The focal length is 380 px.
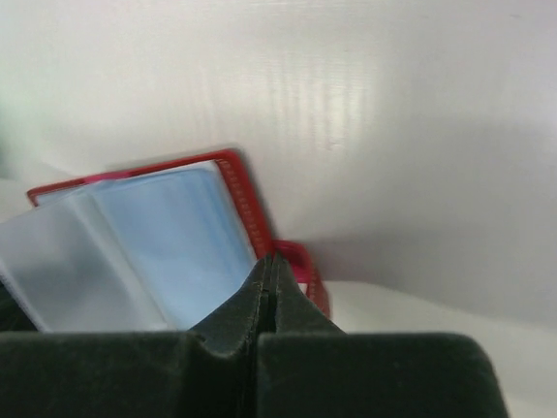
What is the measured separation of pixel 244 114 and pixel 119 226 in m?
0.095

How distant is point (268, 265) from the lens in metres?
0.134

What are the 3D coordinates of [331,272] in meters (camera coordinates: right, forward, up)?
(0.021, 0.150, -0.025)

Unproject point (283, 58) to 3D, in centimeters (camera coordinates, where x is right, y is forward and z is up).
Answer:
(0.2, 11.6, 4.6)

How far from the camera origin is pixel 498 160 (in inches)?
3.99

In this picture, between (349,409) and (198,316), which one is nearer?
(349,409)

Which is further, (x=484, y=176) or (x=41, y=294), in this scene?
(x=41, y=294)

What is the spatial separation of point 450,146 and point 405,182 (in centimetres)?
1.7

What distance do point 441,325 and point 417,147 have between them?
0.070m

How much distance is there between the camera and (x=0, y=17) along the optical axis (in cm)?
16.6

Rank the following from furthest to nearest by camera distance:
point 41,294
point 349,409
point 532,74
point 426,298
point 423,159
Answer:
point 41,294 > point 426,298 > point 423,159 > point 532,74 > point 349,409

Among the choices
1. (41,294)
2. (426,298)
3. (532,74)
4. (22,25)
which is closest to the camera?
(532,74)

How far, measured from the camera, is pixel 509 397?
14.0 cm

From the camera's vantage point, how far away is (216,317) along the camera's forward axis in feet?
0.291

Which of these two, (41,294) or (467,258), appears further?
(41,294)

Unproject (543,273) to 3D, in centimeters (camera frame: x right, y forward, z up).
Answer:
(8.0, 11.0, -1.9)

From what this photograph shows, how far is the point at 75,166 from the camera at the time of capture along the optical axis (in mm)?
196

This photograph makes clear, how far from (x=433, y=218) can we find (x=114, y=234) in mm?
151

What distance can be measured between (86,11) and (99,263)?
0.118m

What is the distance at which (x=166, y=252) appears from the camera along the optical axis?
181 millimetres

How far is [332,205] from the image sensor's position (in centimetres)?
13.4

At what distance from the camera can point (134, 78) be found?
14.8 cm

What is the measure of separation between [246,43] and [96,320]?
0.158m
